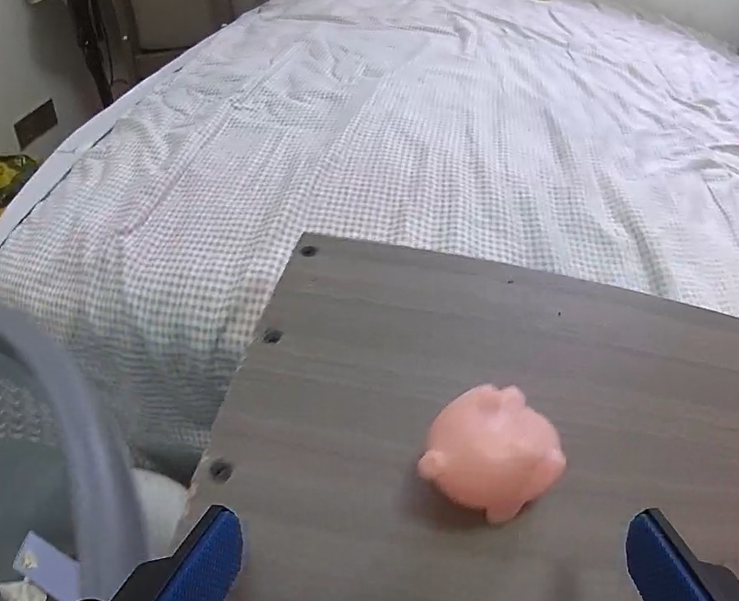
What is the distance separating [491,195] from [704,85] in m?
0.714

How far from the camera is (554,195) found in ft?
1.394

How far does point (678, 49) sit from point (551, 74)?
58.8 centimetres

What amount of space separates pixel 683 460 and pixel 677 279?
0.258 meters

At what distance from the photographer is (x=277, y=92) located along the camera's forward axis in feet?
1.836

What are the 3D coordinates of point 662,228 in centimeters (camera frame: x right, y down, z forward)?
(26.4, -7.5, 40.3)

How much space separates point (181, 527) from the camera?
0.463 ft

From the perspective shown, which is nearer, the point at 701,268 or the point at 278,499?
the point at 278,499

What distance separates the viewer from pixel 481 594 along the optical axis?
0.125 metres

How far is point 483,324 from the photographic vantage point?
7.67 inches

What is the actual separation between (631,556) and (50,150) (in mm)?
1716

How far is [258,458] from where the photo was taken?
0.158 meters

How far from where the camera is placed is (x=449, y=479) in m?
0.121

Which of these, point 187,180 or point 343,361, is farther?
point 187,180

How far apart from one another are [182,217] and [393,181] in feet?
0.587

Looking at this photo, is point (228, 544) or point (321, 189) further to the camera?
point (321, 189)

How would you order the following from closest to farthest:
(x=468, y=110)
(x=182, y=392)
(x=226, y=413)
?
1. (x=226, y=413)
2. (x=182, y=392)
3. (x=468, y=110)

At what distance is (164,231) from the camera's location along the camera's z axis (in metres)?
0.382

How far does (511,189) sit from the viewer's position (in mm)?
424

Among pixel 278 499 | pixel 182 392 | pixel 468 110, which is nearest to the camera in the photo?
pixel 278 499

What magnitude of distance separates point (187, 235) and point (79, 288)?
0.097 meters

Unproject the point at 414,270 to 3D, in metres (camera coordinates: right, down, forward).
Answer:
(0.019, -0.013, 0.216)

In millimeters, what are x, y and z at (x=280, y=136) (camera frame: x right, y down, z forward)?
(-91, -164, 483)
